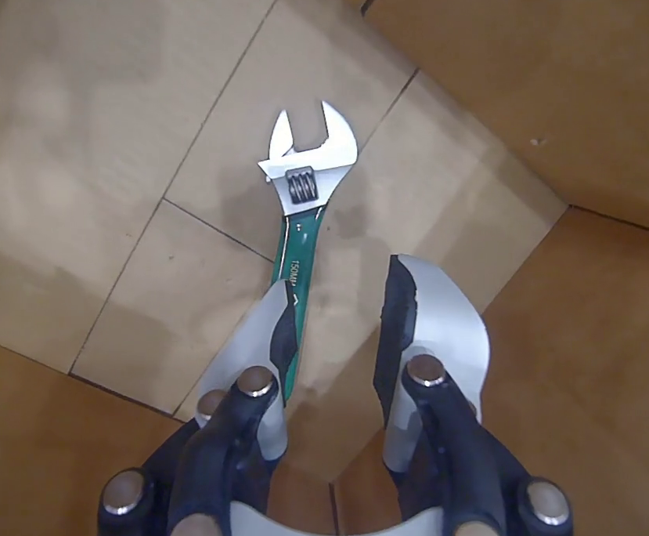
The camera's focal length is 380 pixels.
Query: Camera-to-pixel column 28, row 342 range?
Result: From the lens, pixel column 28, row 342 is about 0.191 metres away.
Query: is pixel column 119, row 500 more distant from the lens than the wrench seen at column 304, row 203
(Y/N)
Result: N
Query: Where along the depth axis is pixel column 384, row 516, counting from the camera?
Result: The camera is separated from pixel column 384, row 516 by 0.192 metres.
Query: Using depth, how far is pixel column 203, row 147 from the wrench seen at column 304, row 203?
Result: The actual distance between pixel column 203, row 147 and the wrench seen at column 304, row 203 is close to 0.049 metres.
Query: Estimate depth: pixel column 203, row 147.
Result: Relative to the camera, pixel column 203, row 147 sits at a depth of 0.169 metres.
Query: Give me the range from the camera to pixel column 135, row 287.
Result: Pixel column 135, row 287 appears at a camera distance of 0.188 metres.
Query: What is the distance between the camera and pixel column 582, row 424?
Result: Looking through the camera, pixel column 582, row 424 is about 0.129 metres away.
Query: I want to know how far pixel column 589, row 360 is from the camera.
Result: The distance from the camera to pixel column 589, row 360 is 0.141 metres.
